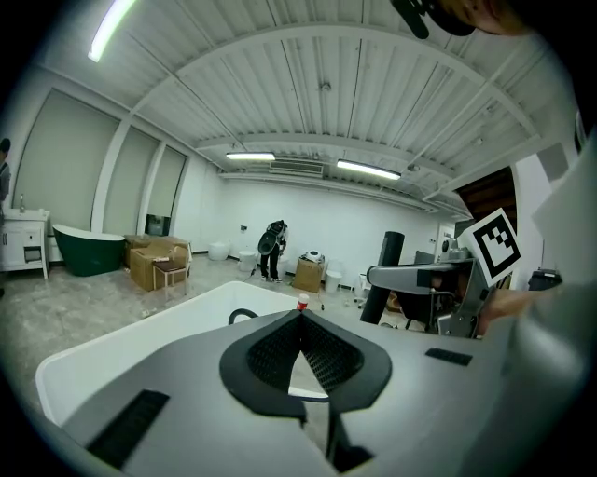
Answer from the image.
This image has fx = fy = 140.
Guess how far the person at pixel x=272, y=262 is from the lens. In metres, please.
approx. 2.99 m
